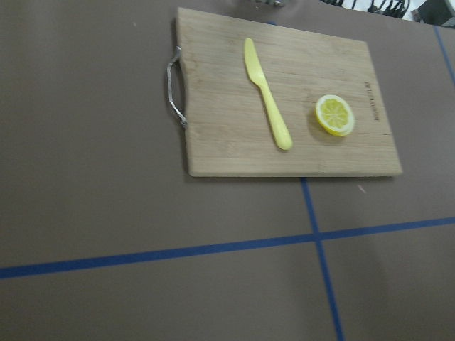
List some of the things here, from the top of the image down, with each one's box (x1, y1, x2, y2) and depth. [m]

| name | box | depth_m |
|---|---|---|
| wooden cutting board | [177, 9, 402, 177] | 0.424 |
| yellow plastic knife | [244, 38, 293, 151] | 0.438 |
| yellow lemon half | [316, 94, 355, 136] | 0.468 |

